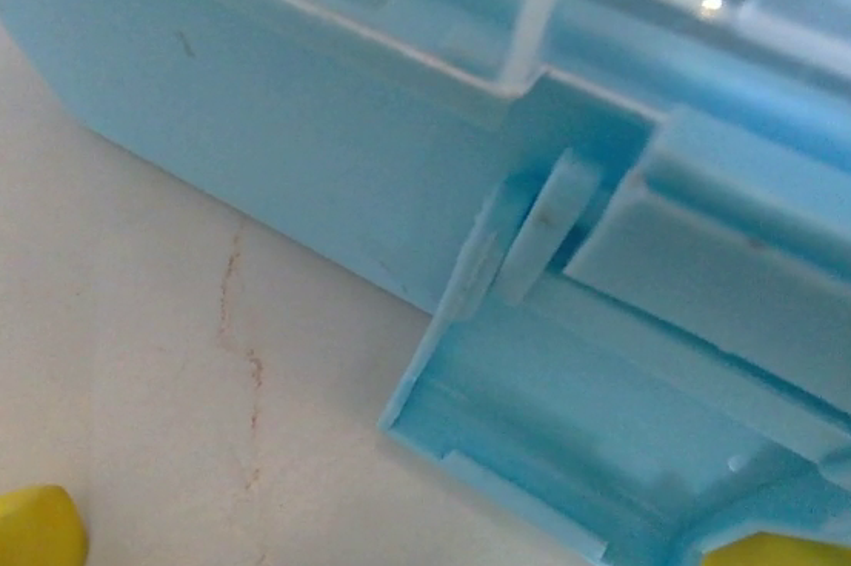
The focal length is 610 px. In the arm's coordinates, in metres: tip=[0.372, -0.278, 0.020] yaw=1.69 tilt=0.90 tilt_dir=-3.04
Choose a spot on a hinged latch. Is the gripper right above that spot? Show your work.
Hinged latch: pixel (563, 465)
Going straight down, the gripper lands at: (374, 521)
Offset right in the picture ≈ 0.029 m
Offset up in the picture ≈ 0.008 m
Picture right, in the arm's axes = (cos(yaw), sin(yaw)) = (cos(1.69), sin(1.69)) = (-0.119, 0.993)
Picture up, in the arm's axes = (-sin(yaw), cos(yaw)) = (-0.993, -0.119)
Move = offset right × picture right + offset up × picture up = 0.029 × (-0.119, 0.993) + 0.008 × (-0.993, -0.119) = (-0.011, 0.028) m
Target = tip + move = (0.372, -0.278) + (-0.011, 0.028) = (0.361, -0.250) m
Distance to move = √((-0.011)² + 0.028²) = 0.030 m
Lined up (within 0.02 m)? 0.030 ≥ 0.02, so no
